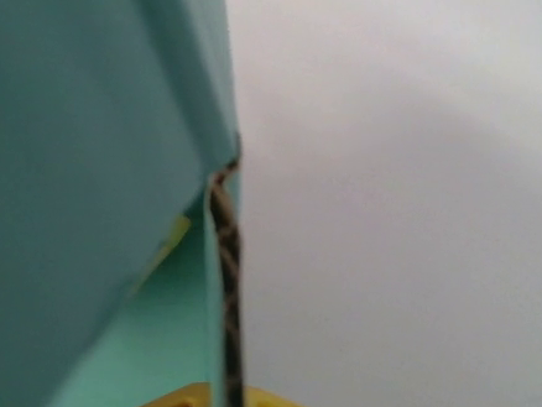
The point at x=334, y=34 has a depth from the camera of 36.5 cm.
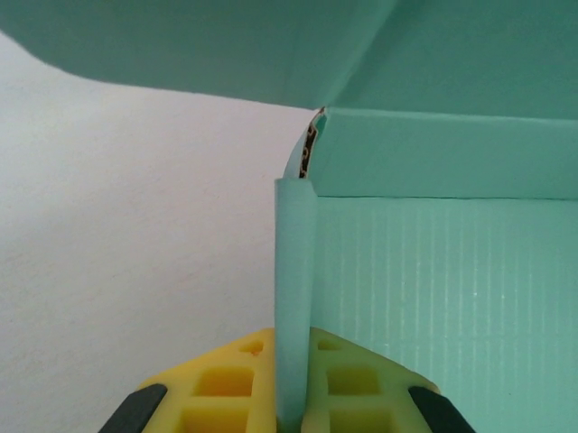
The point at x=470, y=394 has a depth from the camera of 13.8 cm.
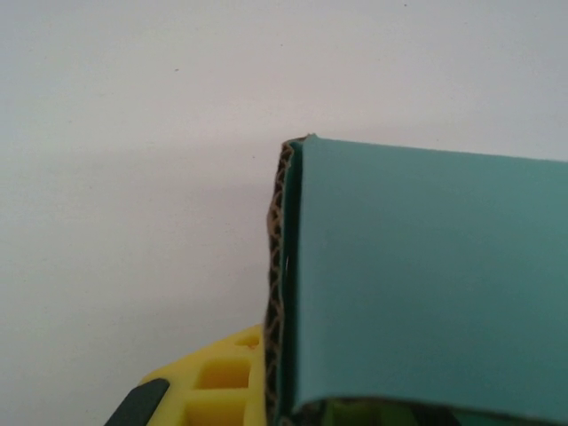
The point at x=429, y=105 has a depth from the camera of 21.3 cm.
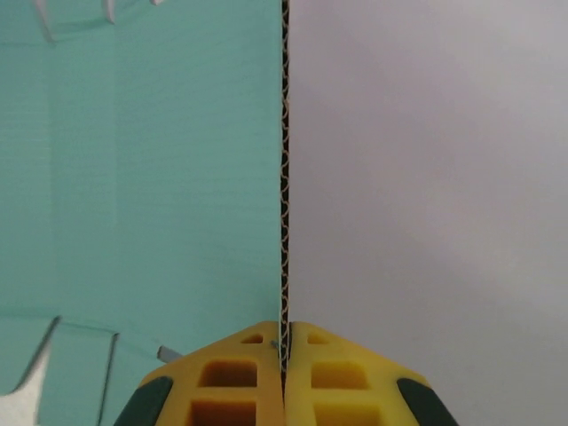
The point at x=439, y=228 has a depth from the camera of 20.0 cm.
